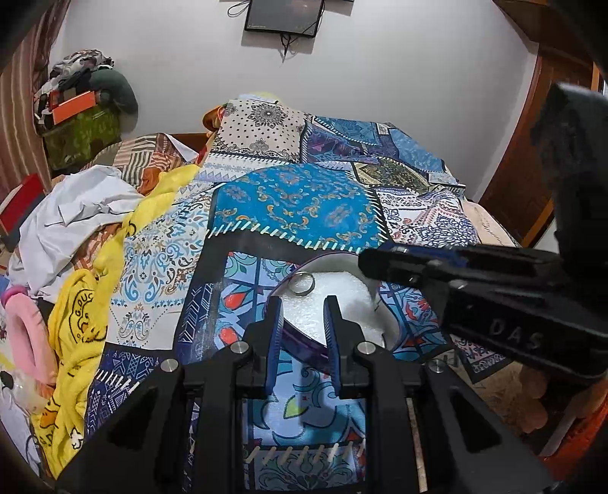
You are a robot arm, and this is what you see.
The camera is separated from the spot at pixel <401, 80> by 115.4 centimetres.
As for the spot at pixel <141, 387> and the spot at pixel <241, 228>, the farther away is the spot at pixel <241, 228>.
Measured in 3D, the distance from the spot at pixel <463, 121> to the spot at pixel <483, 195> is 83.3 centimetres.
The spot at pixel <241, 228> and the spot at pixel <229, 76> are 135.0 centimetres apart.
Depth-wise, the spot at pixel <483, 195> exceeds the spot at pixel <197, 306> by 161.4 centimetres.
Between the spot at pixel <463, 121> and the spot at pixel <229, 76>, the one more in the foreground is the spot at pixel <229, 76>.
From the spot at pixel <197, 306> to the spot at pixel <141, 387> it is 12.6 centimetres.
